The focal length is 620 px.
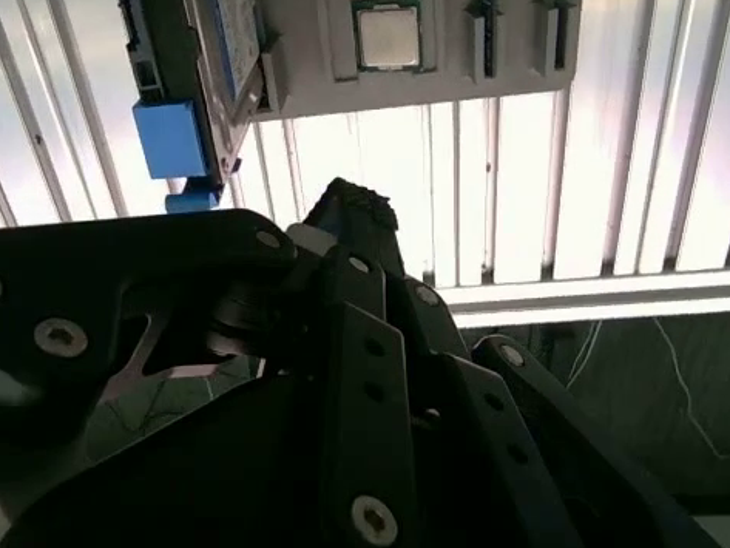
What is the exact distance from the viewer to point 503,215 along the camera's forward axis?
1.322 ft

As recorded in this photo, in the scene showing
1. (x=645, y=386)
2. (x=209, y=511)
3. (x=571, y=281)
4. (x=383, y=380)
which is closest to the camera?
(x=209, y=511)

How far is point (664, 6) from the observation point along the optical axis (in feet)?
1.098

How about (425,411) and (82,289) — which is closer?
(82,289)

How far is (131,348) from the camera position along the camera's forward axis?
0.092 m

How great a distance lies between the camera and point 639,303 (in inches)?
17.31

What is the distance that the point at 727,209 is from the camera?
1.325 feet

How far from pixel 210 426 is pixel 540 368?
0.072m

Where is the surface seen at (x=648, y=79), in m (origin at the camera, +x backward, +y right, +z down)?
(-0.357, 0.161, -0.111)

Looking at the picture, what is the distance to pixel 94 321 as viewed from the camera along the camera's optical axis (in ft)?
0.245

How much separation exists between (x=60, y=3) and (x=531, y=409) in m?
0.339

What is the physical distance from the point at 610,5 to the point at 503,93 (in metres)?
0.070

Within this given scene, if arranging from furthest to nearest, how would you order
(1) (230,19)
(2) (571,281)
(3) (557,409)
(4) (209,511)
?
(2) (571,281) > (1) (230,19) > (3) (557,409) > (4) (209,511)

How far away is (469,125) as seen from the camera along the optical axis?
36.9 centimetres

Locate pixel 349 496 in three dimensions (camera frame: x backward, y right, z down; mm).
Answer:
(-66, -2, 24)

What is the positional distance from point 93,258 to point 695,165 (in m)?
0.391

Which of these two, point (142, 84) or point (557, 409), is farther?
point (142, 84)

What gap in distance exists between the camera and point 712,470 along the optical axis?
5.851ft

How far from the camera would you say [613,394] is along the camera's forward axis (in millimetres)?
1620

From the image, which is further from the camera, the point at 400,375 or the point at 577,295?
the point at 577,295

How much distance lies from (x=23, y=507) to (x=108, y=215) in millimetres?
367

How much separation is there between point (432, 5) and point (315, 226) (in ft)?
0.686

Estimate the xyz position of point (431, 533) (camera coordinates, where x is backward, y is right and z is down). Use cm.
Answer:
(-7.6, 0.8, 3.2)
